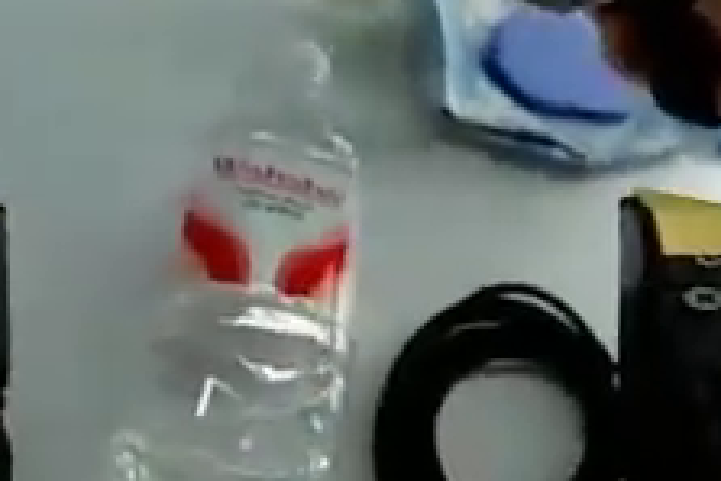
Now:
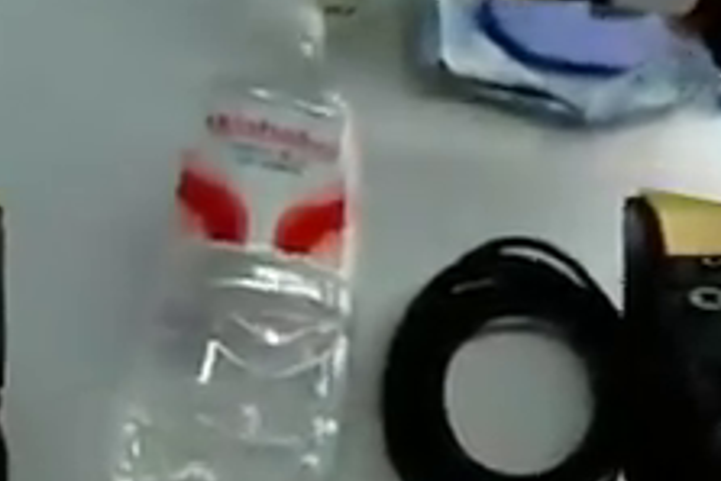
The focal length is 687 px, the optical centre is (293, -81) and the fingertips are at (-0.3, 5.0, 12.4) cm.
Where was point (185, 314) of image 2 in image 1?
[185, 349]
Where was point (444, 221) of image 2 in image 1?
[442, 266]
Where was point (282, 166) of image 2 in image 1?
[286, 210]
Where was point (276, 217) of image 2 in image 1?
[278, 261]
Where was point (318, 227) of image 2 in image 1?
[318, 270]
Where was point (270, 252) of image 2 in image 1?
[271, 293]
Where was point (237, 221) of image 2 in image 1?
[239, 263]
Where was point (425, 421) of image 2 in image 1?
[416, 460]
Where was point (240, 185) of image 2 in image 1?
[244, 229]
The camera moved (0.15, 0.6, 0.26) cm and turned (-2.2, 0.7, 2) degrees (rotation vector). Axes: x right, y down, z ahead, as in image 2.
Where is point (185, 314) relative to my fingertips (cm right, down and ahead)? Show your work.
Same point in image 1: (185, 349)
Lens distortion: too large to triangulate
Estimated depth ≈ 14.0 cm
Right of the camera ≈ -2.5 cm
Down from the camera ≈ 9.3 cm
From the fingertips = (right, down, depth) - fingertips = (-2.5, 9.3, 14.0) - (-0.3, 5.0, 12.4) = (-2.2, 4.3, 1.6) cm
Between the fingers? no
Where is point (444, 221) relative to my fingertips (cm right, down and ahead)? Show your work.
Same point in image 1: (442, 266)
Lens distortion: too large to triangulate
Estimated depth ≈ 24.1 cm
Right of the camera ≈ 5.8 cm
Down from the camera ≈ 11.6 cm
From the fingertips = (right, down, depth) - fingertips = (5.8, 11.6, 24.1) - (-0.3, 5.0, 12.4) = (6.1, 6.6, 11.7) cm
Between the fingers? no
